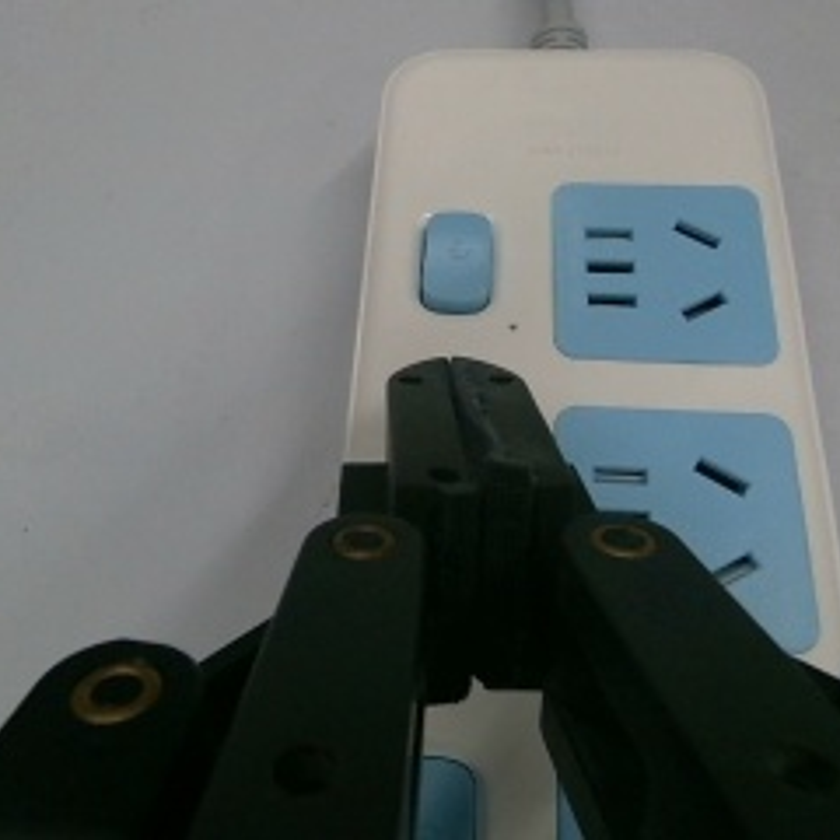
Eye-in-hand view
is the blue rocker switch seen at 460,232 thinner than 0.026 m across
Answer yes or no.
Yes.
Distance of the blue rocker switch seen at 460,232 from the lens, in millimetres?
Maybe 127 mm.
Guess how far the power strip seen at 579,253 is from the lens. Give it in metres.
It's about 0.126 m away.
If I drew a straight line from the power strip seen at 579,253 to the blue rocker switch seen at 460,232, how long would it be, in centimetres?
It comes to 2.0 cm.
